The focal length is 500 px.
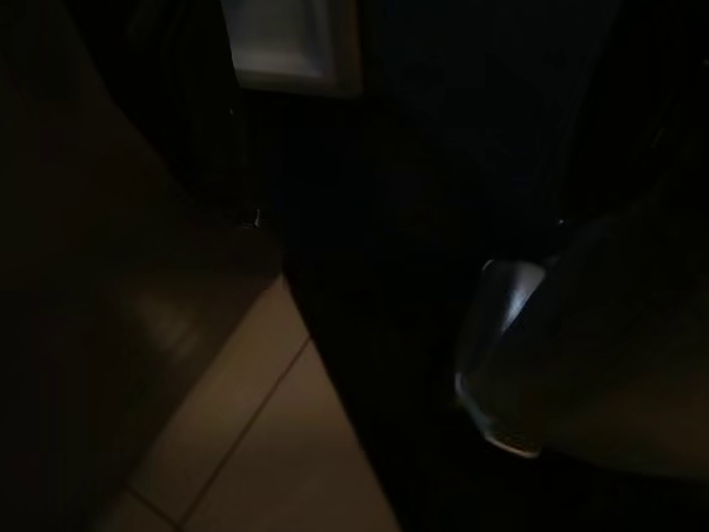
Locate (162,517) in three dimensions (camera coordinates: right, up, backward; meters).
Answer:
(-0.246, -0.323, -0.632)

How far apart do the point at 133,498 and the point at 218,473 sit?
113 mm

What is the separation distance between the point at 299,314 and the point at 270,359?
74 mm

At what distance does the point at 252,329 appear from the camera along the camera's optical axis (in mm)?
710

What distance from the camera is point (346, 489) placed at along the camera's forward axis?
2.074ft

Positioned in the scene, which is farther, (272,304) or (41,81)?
(272,304)

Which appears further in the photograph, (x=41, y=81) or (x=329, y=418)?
(x=329, y=418)

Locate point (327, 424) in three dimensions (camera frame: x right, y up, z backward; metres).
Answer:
(-0.036, -0.213, -0.662)

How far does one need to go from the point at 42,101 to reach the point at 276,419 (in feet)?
1.665

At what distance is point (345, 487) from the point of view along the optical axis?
63.3 cm

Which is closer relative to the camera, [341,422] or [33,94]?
[33,94]

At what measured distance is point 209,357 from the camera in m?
0.676

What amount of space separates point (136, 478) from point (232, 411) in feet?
0.486

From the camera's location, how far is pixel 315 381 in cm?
68.3

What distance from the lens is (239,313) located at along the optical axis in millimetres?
685

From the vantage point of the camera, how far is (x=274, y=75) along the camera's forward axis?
731mm

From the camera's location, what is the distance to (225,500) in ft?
2.087

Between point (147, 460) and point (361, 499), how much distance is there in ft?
0.941

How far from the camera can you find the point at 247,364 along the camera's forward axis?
2.278 ft

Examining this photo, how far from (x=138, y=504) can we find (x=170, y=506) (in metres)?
0.042

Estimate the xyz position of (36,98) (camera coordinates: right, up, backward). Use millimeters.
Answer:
(-160, 84, -253)
